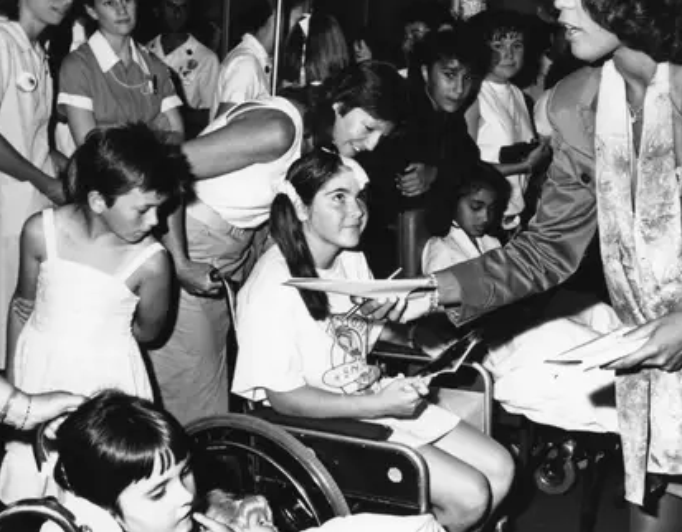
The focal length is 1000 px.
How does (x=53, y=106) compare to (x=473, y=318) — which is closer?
(x=473, y=318)

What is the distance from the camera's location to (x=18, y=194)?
11.7 feet

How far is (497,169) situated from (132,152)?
7.05 feet

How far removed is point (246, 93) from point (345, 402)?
5.13ft

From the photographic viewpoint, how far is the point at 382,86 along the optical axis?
125 inches

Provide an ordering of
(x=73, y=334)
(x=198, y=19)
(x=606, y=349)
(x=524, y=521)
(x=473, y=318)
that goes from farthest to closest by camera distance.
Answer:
1. (x=198, y=19)
2. (x=524, y=521)
3. (x=73, y=334)
4. (x=473, y=318)
5. (x=606, y=349)

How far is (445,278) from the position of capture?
2.07 metres

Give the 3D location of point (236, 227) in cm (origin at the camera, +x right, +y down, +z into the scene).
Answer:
(-32, -12, 313)

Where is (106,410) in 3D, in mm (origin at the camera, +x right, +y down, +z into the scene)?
(-450, 277, 1952)

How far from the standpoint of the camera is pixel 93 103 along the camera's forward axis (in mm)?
3876

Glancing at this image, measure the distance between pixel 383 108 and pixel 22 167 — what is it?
1.25 meters

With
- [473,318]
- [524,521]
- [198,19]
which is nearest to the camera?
[473,318]

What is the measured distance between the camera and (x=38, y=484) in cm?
265

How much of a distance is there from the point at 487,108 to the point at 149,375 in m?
2.43

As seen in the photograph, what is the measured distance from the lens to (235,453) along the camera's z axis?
260 cm

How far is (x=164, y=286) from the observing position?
2.83 meters

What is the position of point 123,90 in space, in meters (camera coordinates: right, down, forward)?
(-0.86, -0.69, 3.95)

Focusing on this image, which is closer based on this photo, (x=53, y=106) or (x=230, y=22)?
(x=53, y=106)

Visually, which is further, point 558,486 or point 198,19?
point 198,19

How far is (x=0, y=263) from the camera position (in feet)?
11.7

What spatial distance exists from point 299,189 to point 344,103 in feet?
1.34

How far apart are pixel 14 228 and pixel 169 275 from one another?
3.34 ft

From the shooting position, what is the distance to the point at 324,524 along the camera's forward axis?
2.31m
